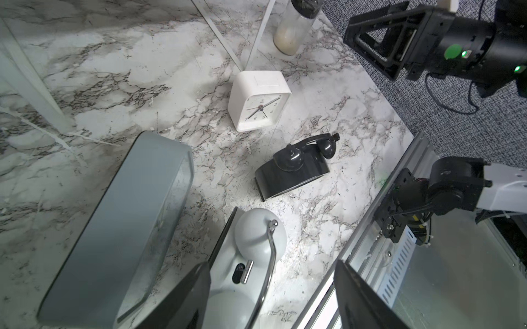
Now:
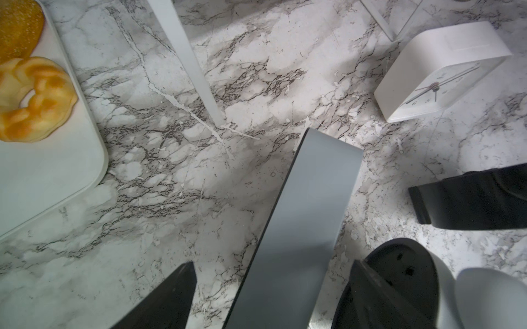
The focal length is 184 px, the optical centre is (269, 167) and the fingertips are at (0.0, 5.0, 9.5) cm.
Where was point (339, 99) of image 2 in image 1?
[201, 113]
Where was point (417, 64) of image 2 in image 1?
[240, 91]
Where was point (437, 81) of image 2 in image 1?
[261, 104]
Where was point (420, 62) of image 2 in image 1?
[242, 90]
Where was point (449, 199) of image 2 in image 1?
[264, 178]
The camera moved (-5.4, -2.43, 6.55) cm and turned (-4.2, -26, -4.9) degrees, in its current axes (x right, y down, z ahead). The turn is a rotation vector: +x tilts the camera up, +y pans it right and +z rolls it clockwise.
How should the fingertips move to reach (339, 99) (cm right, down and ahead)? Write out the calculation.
Match in image 1: (201, 113)
Lens distortion: small
With the camera's turn undone = (201, 113) rotated by (4.2, 26, 4.9) degrees = (292, 99)
Disparity in x = 292 − 339 = -47 px
Pixels from centre = 292 − 269 = 23 px
Depth = (focal length × move right − pixels from centre × move ahead) ÷ disparity = (184 × (-5.4) − 23 × 6.55) ÷ (-47) = (-993.6 − 150.65) ÷ (-47) = -1144.25 ÷ (-47) = 24.3 cm
Right of the camera ≈ 9.2 cm
Down from the camera ≈ -8.4 cm
From the fingertips = (right, down, depth) − fingertips = (9.2, -8.4, 24.3) − (0.0, 5.0, 9.5) = (9.2, -13.4, 14.8) cm
Is that point where the fingertips would close? no
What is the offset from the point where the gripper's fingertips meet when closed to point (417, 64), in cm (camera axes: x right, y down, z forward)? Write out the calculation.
Match in image 1: (240, 91)
Lens distortion: small
With the camera's turn undone = (240, 91) rotated by (4.2, 26, 4.9) degrees = (334, 72)
Disparity in x = 334 − 417 = -83 px
Pixels from centre = 334 − 269 = 65 px
Depth = (focal length × move right − pixels from centre × move ahead) ÷ disparity = (184 × (-5.4) − 65 × 6.55) ÷ (-83) = (-993.6 − 425.75) ÷ (-83) = -1419.35 ÷ (-83) = 17.1 cm
Right of the camera ≈ 13.8 cm
Down from the camera ≈ -9.0 cm
From the fingertips = (right, down, depth) − fingertips = (13.8, -9.0, 17.1) − (0.0, 5.0, 9.5) = (13.8, -14.0, 7.6) cm
Is that point where the fingertips would close? no
